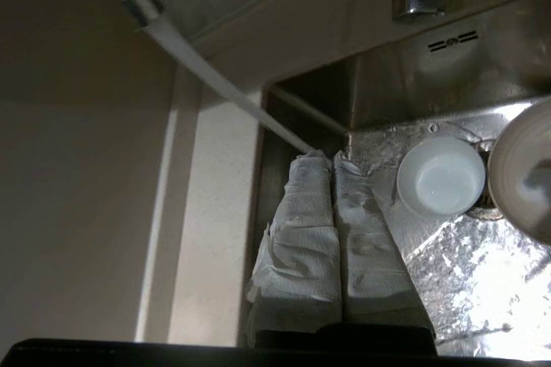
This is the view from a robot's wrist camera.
Input: will need to grip the bowl located at (441,176), how wide is it
Output: About 11.2 centimeters, judging by the image.
Input: What's the camera's distance to the bowl located at (441,176)?
Output: It's 46.3 centimeters away.
